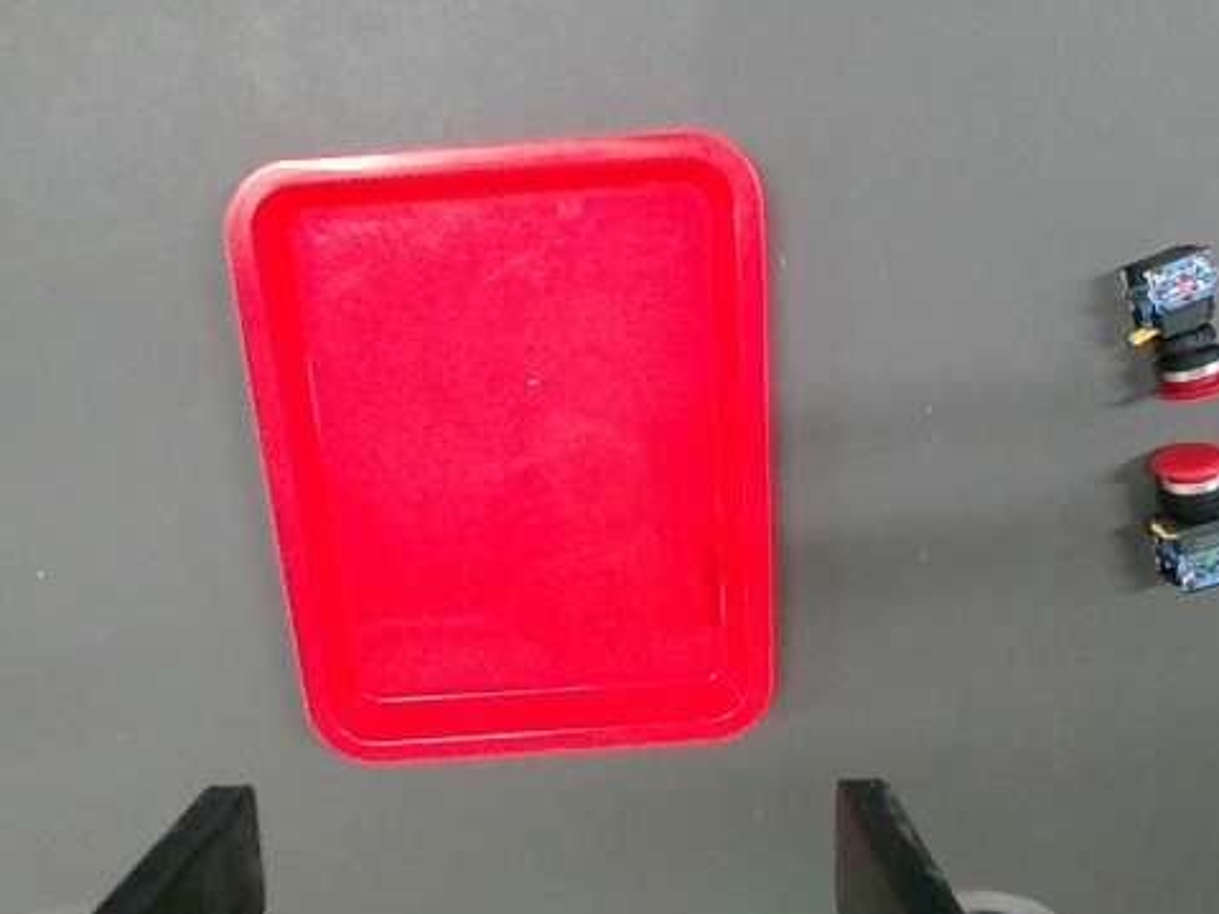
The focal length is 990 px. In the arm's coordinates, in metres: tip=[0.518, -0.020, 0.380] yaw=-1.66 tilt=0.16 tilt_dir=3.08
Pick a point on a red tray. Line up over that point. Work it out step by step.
Red tray: pixel (507, 337)
Going straight down, the gripper lands at: (590, 411)
Offset right in the picture ≈ -0.043 m
Offset up in the picture ≈ 0.041 m
Picture right, in the arm's axes = (cos(yaw), sin(yaw)) = (cos(-1.66), sin(-1.66)) = (-0.089, -0.996)
Picture up, in the arm's axes = (-sin(yaw), cos(yaw)) = (0.996, -0.089)
Move = offset right × picture right + offset up × picture up = -0.043 × (-0.089, -0.996) + 0.041 × (0.996, -0.089) = (0.045, 0.039) m
Target = tip + move = (0.518, -0.020) + (0.045, 0.039) = (0.563, 0.019) m
Distance to move = √(0.045² + 0.039²) = 0.060 m
Lined up already (within 0.02 m)? 0.060 ≥ 0.02, so no
